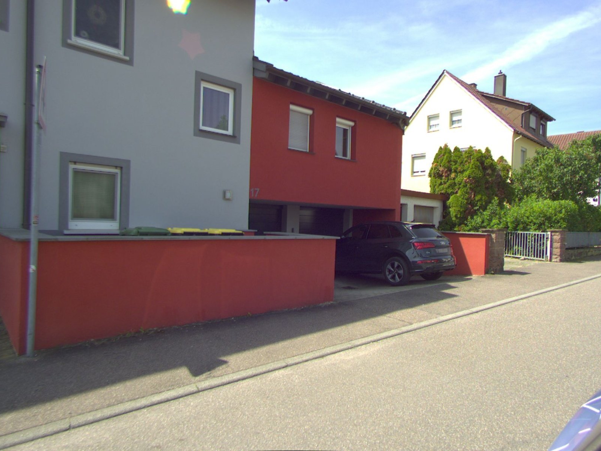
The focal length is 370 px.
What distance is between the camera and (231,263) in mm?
5436

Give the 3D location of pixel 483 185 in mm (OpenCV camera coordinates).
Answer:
(8258, -1757, 16935)

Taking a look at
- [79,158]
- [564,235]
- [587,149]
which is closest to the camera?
[79,158]

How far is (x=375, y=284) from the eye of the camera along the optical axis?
10828mm

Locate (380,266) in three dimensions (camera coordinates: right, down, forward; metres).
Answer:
(2.14, 1.06, 10.06)

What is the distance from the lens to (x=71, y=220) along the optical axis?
6.63 metres

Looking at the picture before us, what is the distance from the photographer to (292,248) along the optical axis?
241 inches

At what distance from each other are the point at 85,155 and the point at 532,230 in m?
15.9

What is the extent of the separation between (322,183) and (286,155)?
145cm

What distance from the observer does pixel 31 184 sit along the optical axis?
239 inches

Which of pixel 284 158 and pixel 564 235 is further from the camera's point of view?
pixel 564 235

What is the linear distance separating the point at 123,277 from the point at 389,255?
7.13 metres

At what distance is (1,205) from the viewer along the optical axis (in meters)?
5.90

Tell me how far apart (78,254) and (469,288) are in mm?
7621

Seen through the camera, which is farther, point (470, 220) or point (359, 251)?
point (470, 220)

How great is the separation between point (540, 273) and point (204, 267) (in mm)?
10116

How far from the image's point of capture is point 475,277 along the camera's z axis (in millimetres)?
9884

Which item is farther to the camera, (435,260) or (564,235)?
(564,235)

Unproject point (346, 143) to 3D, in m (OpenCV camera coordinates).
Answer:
(1.44, -2.46, 11.61)

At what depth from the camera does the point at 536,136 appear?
2221cm

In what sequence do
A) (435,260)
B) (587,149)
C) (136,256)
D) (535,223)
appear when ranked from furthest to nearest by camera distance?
(587,149) > (535,223) > (435,260) > (136,256)

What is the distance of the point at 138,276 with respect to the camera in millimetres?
4653

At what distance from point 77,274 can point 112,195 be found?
3.22m
